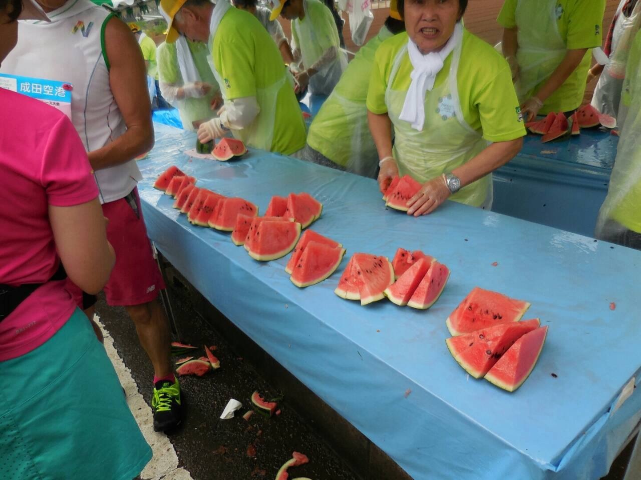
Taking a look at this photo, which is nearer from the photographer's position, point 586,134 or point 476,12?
point 586,134

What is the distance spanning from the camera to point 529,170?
343 cm

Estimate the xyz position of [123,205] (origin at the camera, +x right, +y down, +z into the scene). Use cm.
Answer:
(-104, -18, 217)

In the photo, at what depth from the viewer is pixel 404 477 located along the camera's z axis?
6.63 feet

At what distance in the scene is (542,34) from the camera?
3.59 m

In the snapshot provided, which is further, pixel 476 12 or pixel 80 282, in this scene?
pixel 476 12

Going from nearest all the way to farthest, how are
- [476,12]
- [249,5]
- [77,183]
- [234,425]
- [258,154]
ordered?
[77,183] → [234,425] → [258,154] → [249,5] → [476,12]

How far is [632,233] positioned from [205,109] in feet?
13.7

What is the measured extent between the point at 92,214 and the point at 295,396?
1911 millimetres

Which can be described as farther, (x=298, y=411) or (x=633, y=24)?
(x=633, y=24)

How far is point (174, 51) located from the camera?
4555 mm

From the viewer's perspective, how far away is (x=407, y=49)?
228cm

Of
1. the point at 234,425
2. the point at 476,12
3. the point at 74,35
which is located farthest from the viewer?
the point at 476,12

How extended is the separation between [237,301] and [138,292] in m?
0.69

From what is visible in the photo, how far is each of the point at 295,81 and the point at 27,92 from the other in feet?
14.3

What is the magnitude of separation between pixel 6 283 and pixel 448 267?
59.9 inches

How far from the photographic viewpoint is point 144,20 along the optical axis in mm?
6027

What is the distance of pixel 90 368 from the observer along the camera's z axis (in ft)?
4.32

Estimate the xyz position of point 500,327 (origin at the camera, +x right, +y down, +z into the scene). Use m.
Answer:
(0.53, 0.26, 1.22)

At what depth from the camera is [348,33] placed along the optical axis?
43.9 feet

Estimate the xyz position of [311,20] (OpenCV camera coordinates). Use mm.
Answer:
(-112, -2804, 5242)

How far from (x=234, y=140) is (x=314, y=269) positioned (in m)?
1.91

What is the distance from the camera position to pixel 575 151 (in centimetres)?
338
